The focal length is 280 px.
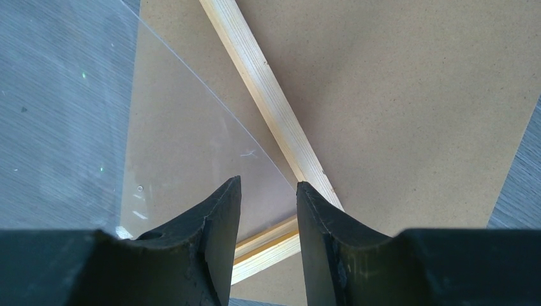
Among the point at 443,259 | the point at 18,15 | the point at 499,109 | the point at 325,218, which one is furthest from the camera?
the point at 499,109

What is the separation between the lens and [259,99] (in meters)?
0.191

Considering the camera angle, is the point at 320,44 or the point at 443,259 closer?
the point at 443,259

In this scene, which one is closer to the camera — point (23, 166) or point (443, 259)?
point (443, 259)

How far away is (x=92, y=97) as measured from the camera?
0.205 meters

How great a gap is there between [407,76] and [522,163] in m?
0.126

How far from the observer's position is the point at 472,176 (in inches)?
8.87

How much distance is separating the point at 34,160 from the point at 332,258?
0.831 ft

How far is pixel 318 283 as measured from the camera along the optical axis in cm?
8.0

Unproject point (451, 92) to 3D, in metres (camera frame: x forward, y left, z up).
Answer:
(0.210, -0.137, 0.047)

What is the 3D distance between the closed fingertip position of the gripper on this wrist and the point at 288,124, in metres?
0.056

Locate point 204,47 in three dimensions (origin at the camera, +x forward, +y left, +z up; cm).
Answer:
(19.6, 4.8, 7.6)

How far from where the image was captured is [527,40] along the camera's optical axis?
20.3cm

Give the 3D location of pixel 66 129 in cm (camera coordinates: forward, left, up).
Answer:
(21.0, 15.8, 1.9)

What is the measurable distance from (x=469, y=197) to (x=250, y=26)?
22.4cm

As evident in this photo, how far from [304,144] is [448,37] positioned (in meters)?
0.133

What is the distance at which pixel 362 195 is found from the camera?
8.89 inches

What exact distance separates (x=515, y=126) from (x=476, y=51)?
7.0cm

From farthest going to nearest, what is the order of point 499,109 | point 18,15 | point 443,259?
point 499,109 > point 18,15 > point 443,259

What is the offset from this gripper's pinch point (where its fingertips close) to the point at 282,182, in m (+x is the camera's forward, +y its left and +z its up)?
(0.071, -0.011, -0.006)

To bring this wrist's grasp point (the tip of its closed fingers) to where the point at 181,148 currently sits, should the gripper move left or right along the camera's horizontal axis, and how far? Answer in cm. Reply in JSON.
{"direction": "left", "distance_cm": 6.7}

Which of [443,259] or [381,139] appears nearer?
[443,259]

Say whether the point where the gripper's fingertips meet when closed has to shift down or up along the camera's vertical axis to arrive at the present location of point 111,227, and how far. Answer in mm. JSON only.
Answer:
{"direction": "down", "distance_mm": 44}

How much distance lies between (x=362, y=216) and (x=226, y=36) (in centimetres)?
17.5

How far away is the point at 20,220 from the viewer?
0.225 meters

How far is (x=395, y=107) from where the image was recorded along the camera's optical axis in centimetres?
21.1

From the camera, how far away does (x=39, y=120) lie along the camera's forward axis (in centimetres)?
20.8
